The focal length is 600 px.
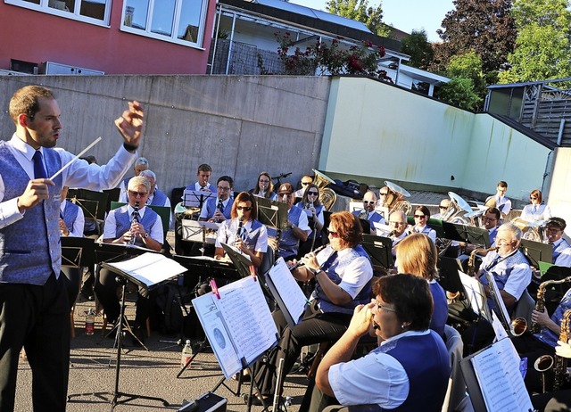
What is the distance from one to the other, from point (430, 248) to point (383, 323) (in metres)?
1.62

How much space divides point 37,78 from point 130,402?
861cm

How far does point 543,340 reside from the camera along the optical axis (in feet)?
17.3

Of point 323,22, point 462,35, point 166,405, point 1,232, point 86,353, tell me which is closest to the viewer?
point 1,232

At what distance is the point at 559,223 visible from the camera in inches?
341

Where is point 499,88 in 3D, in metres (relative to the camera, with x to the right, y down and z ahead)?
(7.98, -4.38, 22.56)

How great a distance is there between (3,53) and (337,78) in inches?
343

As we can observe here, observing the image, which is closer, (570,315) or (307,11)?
(570,315)

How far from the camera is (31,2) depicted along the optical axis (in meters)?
13.9

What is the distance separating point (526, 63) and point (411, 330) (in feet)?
84.9

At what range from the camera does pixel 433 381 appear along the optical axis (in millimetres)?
2887

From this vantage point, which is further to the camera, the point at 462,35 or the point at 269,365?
the point at 462,35

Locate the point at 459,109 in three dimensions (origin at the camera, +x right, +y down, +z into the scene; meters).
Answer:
(5.99, -3.34, 20.84)

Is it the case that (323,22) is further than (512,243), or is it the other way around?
(323,22)

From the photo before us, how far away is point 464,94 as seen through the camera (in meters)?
24.4

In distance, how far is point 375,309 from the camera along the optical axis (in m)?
3.09

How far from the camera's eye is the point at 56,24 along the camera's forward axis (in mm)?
14250

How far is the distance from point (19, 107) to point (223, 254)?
3975 millimetres

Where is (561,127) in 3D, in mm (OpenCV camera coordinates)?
(9158, -2589, 20031)

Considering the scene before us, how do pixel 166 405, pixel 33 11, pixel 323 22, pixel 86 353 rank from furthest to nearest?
pixel 323 22, pixel 33 11, pixel 86 353, pixel 166 405

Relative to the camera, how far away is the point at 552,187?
60.6 feet

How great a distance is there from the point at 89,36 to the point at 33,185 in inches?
514

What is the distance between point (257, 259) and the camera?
650 centimetres
